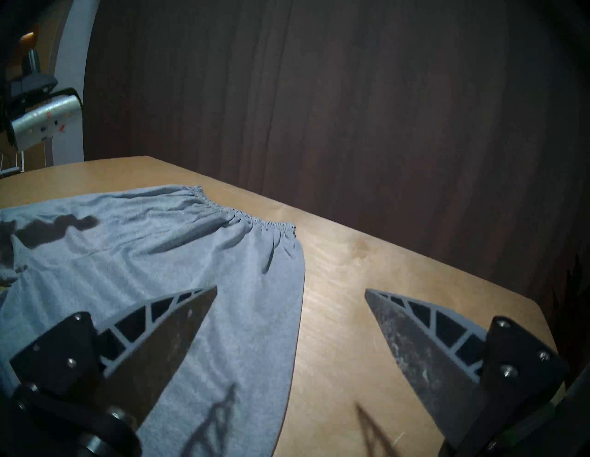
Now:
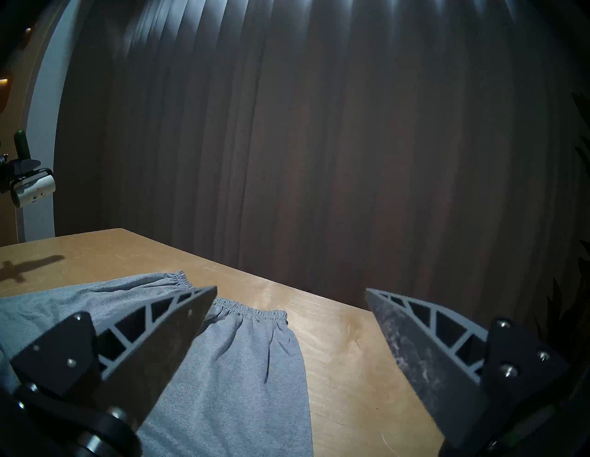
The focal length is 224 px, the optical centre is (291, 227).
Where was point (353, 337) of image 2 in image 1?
[358, 256]
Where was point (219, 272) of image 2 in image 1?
[237, 193]
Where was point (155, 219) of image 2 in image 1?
[183, 157]
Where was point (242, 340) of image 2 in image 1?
[248, 240]
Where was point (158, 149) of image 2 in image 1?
[186, 86]
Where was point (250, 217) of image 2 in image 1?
[274, 157]
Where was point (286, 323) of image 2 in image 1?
[294, 234]
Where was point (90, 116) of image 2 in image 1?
[119, 57]
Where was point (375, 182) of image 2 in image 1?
[409, 125]
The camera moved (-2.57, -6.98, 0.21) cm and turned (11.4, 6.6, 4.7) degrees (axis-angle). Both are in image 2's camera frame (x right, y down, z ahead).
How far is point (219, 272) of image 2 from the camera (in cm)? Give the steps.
Same point in image 1: (237, 193)
Lens distortion: small
With the camera's turn undone = (237, 193) rotated by (-11.4, -6.6, -4.7) degrees = (208, 243)
Parallax in y = 243 - 272 = -29 px
Pixels from centre = 243 - 227 = 16 px
Depth = (focal length × move down - pixels from centre × move ahead) / parallax = (224 × (-6.98) - 16 × 0.21) / (-29) = (-1563.52 - 3.36) / (-29) = -1566.88 / (-29) = 54.0 cm
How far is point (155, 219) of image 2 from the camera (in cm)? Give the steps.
Same point in image 1: (183, 157)
Lens distortion: small
With the camera's turn undone = (183, 157) rotated by (-11.4, -6.6, -4.7) degrees = (150, 211)
Parallax in y = 211 - 219 = -8 px, too small to triangulate
Depth by eye ≈ 159.9 cm
